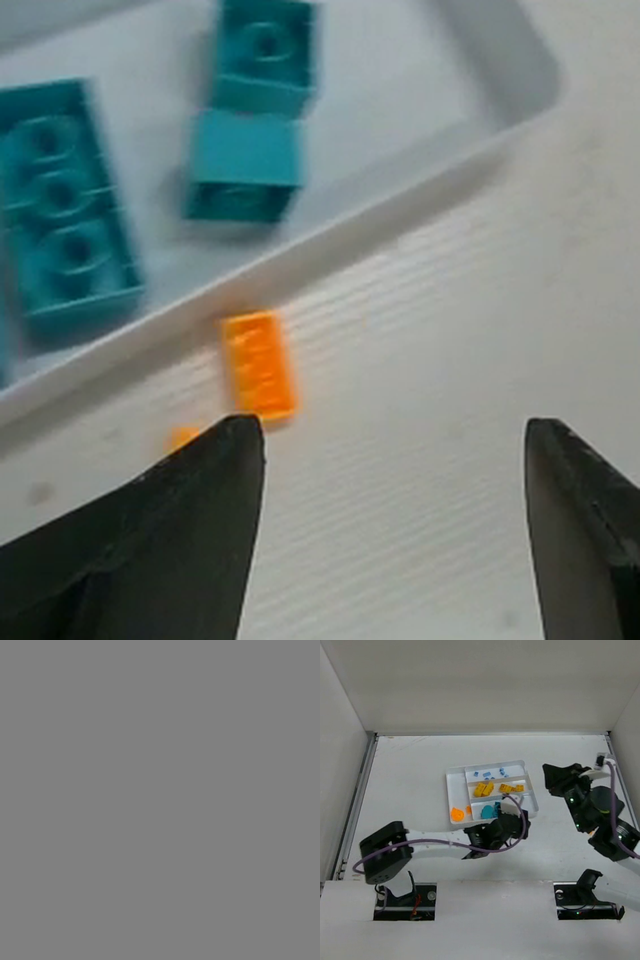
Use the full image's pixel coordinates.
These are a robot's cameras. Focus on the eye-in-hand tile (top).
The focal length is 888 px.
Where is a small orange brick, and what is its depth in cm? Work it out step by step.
Pixel: (256, 362)
Edge pixels: (247, 315), (268, 425)
Size in the image = √((268 - 247)² + (425 - 315)²) = 112 px
Physical size ≈ 3.3 cm
Depth = focal length × physical size / size in the image = 888 × 3.3 / 112 = 26.2 cm
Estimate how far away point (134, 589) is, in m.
0.09
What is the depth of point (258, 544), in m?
0.26
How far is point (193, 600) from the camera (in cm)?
11.1
